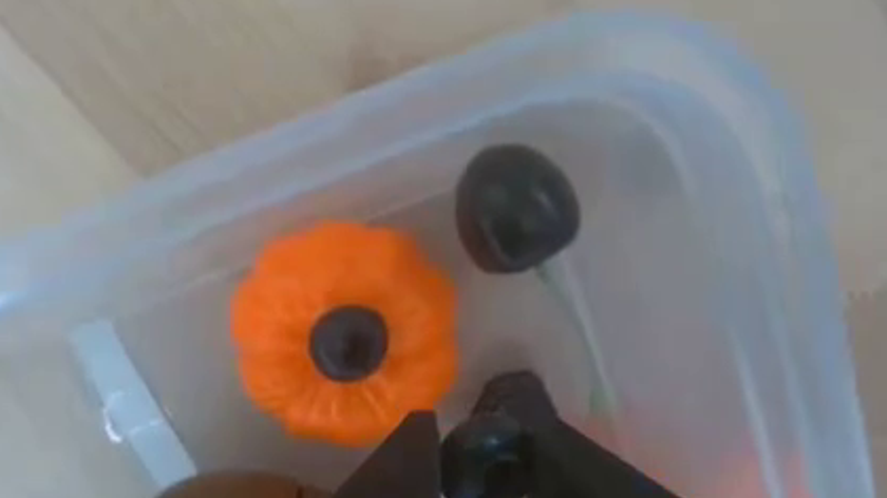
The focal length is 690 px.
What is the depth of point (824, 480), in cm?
17.0
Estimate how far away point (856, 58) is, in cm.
13.5
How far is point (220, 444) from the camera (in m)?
0.17
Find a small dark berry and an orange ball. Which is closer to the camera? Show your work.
Small dark berry: at (484, 467), depth ≈ 10.2 cm
Orange ball: at (338, 334), depth ≈ 13.1 cm
Comparison: 10.2 < 13.1
Answer: small dark berry
